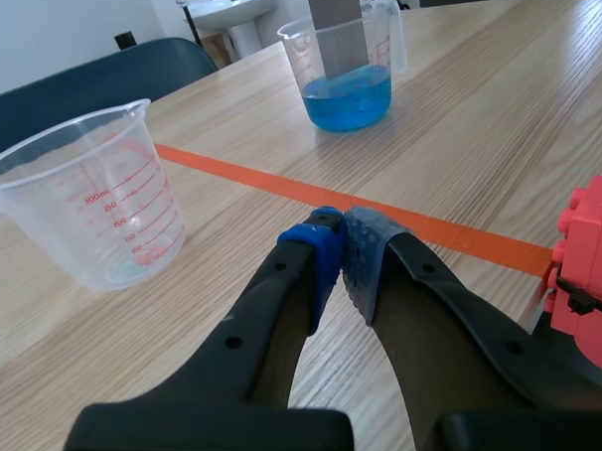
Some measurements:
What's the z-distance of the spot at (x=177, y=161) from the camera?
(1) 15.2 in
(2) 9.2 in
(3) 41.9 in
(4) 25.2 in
1
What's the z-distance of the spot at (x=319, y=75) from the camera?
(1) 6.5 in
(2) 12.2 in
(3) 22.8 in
2
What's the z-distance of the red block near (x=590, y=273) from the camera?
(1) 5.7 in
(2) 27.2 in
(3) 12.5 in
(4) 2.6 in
1
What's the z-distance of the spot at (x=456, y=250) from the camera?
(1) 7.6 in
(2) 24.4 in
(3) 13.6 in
1
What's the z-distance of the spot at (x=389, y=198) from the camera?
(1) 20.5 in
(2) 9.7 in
2
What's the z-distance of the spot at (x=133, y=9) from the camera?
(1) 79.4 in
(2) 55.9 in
1
